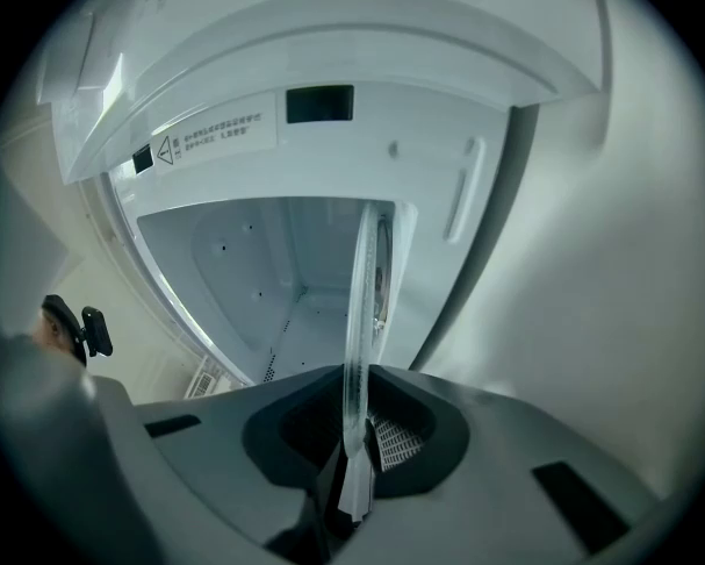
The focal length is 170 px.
depth at pixel x=455, y=344 = 4.3 inches
depth at pixel x=494, y=264 = 3.0 inches
depth at pixel x=455, y=341 = 4.3 inches
depth at pixel x=296, y=321 = 14.1 inches
depth at pixel x=484, y=179 = 2.0 inches
depth at pixel x=498, y=200 = 2.7 inches
pixel x=481, y=277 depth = 3.4 inches
